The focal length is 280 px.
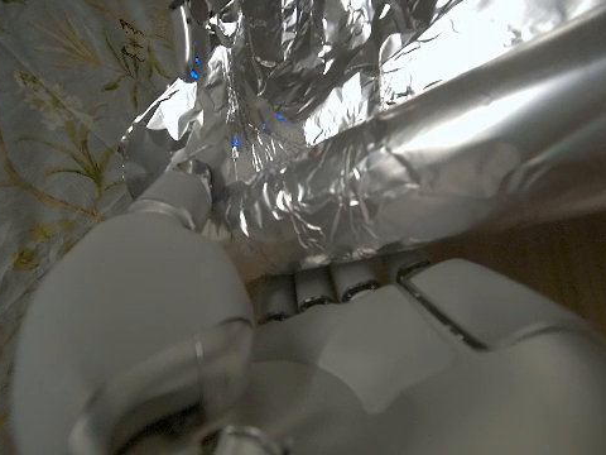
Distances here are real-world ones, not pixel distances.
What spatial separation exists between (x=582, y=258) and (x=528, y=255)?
0.063ft

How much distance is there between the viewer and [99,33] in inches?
19.50

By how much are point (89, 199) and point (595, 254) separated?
0.527 m

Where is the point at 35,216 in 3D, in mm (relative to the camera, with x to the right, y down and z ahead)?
(-354, -13, 344)

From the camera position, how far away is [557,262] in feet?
0.474

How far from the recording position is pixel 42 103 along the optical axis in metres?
0.386

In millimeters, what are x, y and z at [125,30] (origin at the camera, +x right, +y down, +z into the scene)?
(-356, -360, 542)

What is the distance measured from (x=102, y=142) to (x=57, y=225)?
0.489 ft

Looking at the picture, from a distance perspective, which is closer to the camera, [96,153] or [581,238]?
[581,238]

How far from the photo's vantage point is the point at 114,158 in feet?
1.460

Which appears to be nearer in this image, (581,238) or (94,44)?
(581,238)

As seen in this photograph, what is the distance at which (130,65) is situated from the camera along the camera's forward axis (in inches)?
20.69

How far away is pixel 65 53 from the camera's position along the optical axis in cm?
43.4

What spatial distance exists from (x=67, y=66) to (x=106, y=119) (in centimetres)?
9.0

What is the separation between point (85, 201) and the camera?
0.395 meters

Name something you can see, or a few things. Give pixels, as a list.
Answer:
- foil roll (476, 164)

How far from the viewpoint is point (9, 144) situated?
34.2 centimetres

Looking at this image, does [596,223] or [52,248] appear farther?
[52,248]
